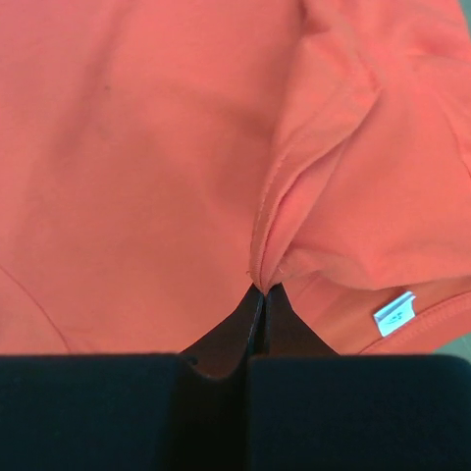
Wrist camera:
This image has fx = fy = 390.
- How far is the small white label at (398, 311) to the cloth at (169, 154) in m? Answer in a sentence.
- My estimate is 0.172 m.
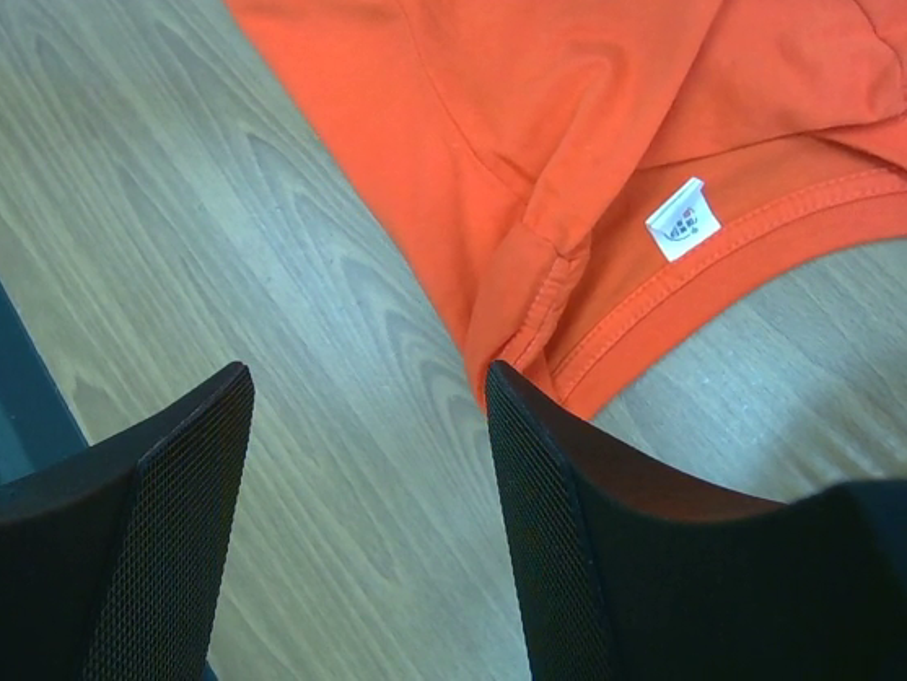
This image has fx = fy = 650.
- How far is the cloth at (518, 70) to the small white label at (684, 220) in m? Answer in a sentence.
- My estimate is 0.100 m.
